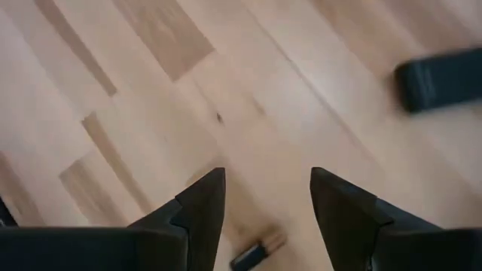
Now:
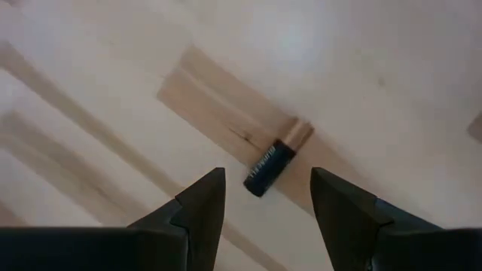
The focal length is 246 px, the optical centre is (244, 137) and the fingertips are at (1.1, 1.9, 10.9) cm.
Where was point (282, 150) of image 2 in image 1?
[261, 250]
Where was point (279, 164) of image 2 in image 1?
[257, 259]
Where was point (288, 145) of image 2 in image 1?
[267, 246]
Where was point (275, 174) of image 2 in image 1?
[252, 265]
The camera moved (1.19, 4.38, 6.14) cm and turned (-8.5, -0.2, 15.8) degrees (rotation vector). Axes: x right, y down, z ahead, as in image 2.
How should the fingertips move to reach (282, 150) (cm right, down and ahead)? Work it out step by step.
Match in image 1: (261, 250)
Lens distortion: small
Corrected for the turn = (261, 250) rotated by (8.5, 0.2, -15.8) degrees = (285, 200)
Shift in y = 200 - 150 = 50 px
Pixels from centre = 200 - 137 = 63 px
Depth = (focal length · move down - pixels from centre · move ahead) / shift = (246 · 4.38 - 63 · 6.14) / 50 = (1077.48 - 386.82) / 50 = 690.66 / 50 = 13.8 cm
Right of the camera = (x - centre x) · depth / focal length = (282 - 244) · 13.8 / 246 = 2.1 cm
Down from the camera = (y - centre y) · depth / focal length = (150 - 137) · 13.8 / 246 = 0.7 cm
From the fingertips = (right, down, depth) - fingertips = (2.1, 0.7, 13.8) - (1.1, 1.9, 10.9) = (1.0, -1.2, 2.9) cm
Would closing now pinch that exact spot? no
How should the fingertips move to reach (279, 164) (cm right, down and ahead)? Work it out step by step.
Match in image 1: (257, 259)
Lens distortion: small
Corrected for the turn = (257, 259) rotated by (8.5, 0.2, -15.8) degrees = (283, 209)
Shift in y = 209 - 164 = 45 px
Pixels from centre = 209 - 137 = 72 px
Depth = (focal length · move down - pixels from centre · move ahead) / shift = (246 · 4.38 - 72 · 6.14) / 45 = (1077.48 - 442.08) / 45 = 635.4 / 45 = 14.1 cm
Right of the camera = (x - centre x) · depth / focal length = (279 - 244) · 14.1 / 246 = 2.0 cm
Down from the camera = (y - centre y) · depth / focal length = (164 - 137) · 14.1 / 246 = 1.5 cm
From the fingertips = (right, down, depth) - fingertips = (2.0, 1.5, 14.1) - (1.1, 1.9, 10.9) = (0.9, -0.4, 3.2) cm
Would closing now pinch that exact spot? no
